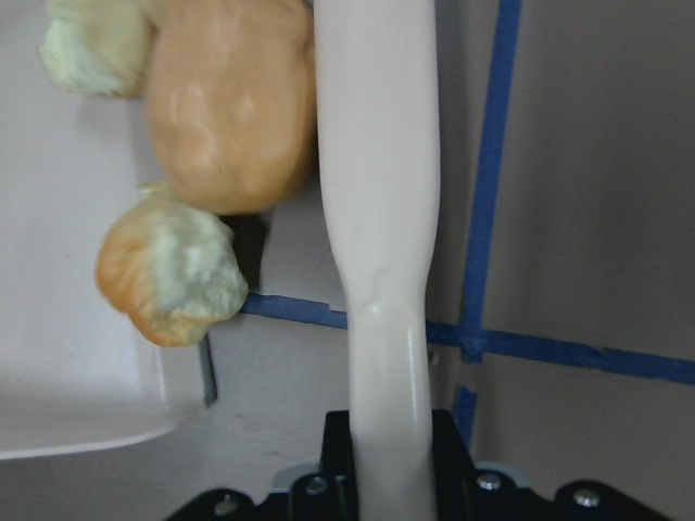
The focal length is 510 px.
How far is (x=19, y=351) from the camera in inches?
9.15

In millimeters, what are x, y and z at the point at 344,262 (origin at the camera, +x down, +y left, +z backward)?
(0, 1, -143)

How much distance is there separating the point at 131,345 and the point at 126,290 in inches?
1.98

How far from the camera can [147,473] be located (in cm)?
22.6

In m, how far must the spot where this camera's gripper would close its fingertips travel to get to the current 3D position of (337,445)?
0.031

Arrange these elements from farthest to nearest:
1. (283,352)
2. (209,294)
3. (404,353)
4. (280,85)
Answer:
(283,352) > (209,294) > (280,85) > (404,353)

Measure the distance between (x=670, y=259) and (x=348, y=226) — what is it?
153 millimetres

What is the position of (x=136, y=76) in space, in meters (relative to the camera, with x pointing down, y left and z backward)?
(-0.081, 0.093, -0.221)

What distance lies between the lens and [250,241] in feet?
0.735

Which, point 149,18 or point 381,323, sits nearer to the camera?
point 381,323

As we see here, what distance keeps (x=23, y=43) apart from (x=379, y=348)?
23.0 cm

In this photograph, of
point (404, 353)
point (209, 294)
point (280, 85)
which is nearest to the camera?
point (404, 353)

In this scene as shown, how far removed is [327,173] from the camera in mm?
148

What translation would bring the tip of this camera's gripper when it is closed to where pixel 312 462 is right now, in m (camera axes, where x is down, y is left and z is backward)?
(0.031, 0.028, -0.060)

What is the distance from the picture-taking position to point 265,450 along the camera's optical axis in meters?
0.222

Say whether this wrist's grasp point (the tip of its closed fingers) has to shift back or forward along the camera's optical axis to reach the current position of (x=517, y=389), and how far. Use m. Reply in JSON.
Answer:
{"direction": "forward", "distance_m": 0.055}

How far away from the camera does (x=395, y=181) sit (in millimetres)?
141

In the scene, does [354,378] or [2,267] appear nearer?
[354,378]

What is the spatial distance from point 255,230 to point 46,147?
108 millimetres

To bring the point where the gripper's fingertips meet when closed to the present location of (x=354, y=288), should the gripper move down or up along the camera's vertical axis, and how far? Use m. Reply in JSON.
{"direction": "up", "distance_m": 0.050}

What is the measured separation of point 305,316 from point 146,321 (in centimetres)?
6.6

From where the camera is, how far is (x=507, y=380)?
21.6cm

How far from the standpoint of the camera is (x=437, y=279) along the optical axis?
0.718ft

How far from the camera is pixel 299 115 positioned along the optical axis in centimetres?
17.5

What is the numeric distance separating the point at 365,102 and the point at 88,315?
0.548 ft

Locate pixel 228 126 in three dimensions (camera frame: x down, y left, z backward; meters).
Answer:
(-0.046, 0.042, -0.174)

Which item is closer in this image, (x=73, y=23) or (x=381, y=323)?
(x=381, y=323)
